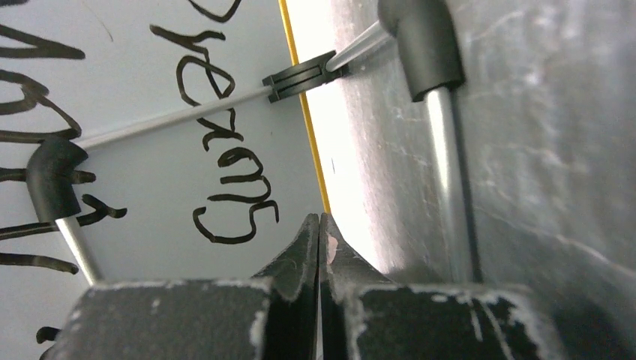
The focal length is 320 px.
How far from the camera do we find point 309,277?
0.083m

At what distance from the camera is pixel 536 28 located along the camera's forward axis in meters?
0.041

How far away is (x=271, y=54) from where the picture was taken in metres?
0.328

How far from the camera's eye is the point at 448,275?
0.090 meters

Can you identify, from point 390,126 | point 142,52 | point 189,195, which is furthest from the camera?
point 189,195

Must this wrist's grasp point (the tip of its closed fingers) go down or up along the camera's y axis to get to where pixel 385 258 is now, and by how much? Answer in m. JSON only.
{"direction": "down", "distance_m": 0.023}

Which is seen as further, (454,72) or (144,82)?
(144,82)

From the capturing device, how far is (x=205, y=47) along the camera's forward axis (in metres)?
0.313

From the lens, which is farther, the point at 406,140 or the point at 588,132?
the point at 406,140

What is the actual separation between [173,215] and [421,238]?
0.301 meters

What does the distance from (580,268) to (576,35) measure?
0.030 meters

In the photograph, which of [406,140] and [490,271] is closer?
[490,271]

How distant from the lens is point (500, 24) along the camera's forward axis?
0.048 m

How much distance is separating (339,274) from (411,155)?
43 millimetres

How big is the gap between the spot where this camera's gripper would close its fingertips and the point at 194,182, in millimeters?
233

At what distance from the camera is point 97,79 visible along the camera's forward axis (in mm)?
295

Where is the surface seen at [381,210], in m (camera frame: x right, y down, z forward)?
(0.029, 0.015, 0.162)

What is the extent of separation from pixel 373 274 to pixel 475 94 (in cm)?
4.9

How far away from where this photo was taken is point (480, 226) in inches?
2.68

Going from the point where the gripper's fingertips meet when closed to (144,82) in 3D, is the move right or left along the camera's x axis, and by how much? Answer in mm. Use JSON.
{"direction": "left", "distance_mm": 168}

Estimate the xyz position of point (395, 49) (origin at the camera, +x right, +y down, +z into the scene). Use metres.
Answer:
(0.020, -0.037, 0.090)

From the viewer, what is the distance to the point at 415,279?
0.125 m

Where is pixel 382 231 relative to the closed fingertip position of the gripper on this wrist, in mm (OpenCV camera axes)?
(33, 8, 22)

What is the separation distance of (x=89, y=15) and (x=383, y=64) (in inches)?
12.05

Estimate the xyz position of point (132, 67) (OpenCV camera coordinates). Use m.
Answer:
(-0.178, -0.106, 0.300)

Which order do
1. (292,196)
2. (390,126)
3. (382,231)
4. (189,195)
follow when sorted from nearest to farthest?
(390,126), (382,231), (189,195), (292,196)

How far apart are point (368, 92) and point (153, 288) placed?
11.5 cm
